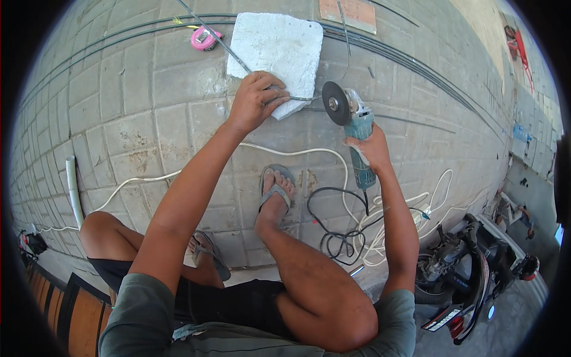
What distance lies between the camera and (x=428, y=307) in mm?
613

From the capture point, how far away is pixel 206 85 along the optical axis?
38.1cm

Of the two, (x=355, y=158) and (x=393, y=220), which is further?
(x=355, y=158)

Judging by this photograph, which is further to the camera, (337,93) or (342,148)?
(342,148)

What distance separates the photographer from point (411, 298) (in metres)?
0.239

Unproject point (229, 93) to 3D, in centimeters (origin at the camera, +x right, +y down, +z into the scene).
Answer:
(-15.5, -22.4, 40.9)

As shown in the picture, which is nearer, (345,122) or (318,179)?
(345,122)

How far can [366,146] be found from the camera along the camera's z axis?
356 mm

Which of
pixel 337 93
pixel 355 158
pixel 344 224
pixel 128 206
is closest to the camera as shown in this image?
pixel 337 93

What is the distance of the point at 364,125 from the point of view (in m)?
0.356

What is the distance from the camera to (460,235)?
1.100 metres

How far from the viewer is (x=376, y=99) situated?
1.676ft

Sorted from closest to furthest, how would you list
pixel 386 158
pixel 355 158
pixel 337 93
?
pixel 337 93 < pixel 386 158 < pixel 355 158

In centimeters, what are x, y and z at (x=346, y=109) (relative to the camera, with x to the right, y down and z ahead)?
(10.8, -13.8, 32.2)

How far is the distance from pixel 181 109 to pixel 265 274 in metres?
0.741

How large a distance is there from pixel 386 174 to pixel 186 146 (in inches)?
19.80

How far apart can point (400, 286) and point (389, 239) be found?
0.113 m

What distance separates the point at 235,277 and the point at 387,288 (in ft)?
2.084

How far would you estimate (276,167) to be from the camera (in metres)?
0.517

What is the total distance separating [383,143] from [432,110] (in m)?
0.539

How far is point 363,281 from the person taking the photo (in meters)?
1.083

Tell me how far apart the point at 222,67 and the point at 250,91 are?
0.524 ft

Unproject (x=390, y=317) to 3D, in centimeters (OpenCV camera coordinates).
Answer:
(16.5, 22.3, 20.5)
